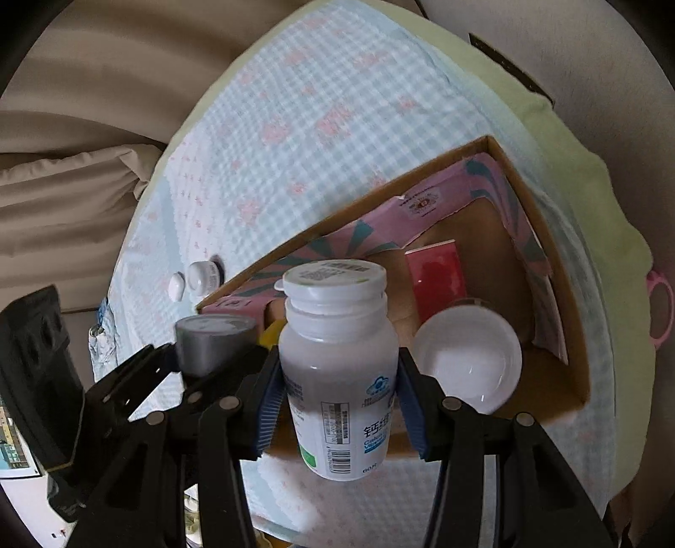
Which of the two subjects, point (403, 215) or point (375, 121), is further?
point (375, 121)

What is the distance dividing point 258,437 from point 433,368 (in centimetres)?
10.2

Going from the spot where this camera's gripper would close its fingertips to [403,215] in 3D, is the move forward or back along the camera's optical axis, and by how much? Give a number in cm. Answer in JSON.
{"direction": "forward", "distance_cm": 4.1}

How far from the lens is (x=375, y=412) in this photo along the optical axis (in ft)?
0.309

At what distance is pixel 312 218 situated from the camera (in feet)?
0.937

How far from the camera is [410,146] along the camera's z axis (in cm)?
22.1

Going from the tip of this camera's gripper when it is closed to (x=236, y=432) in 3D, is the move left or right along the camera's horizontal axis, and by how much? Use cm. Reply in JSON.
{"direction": "left", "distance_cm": 3.3}

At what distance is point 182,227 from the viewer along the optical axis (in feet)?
1.480

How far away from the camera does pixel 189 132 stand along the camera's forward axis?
0.432 metres

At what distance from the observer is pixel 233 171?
358 mm

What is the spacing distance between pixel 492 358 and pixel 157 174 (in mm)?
807

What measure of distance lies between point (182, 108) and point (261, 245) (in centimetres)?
58.0

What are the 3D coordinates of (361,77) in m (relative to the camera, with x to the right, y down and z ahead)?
(0.028, -0.257, 0.235)

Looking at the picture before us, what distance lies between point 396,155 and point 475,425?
0.243 m

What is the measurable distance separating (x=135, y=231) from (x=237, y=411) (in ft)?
2.797

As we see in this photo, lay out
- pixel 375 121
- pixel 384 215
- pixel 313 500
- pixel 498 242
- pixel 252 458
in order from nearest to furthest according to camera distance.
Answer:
pixel 252 458
pixel 384 215
pixel 498 242
pixel 375 121
pixel 313 500

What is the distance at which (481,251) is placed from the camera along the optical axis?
0.194 m

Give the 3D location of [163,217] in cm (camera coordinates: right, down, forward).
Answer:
(-42.3, -17.2, 50.3)

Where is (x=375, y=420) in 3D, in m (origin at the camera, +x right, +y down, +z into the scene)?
(0.015, 0.054, 0.096)

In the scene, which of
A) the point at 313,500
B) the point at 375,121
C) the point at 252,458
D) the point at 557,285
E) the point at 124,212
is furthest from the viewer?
the point at 124,212

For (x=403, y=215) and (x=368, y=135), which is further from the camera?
(x=368, y=135)

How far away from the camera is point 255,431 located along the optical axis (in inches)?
2.64

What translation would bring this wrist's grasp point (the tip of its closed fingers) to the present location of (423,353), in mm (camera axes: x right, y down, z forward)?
(47, 0, 7)

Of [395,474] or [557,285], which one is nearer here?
[557,285]

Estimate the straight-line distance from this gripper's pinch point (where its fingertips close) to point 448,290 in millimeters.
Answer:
98

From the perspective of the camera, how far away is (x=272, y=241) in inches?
12.52

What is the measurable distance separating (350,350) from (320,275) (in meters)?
0.029
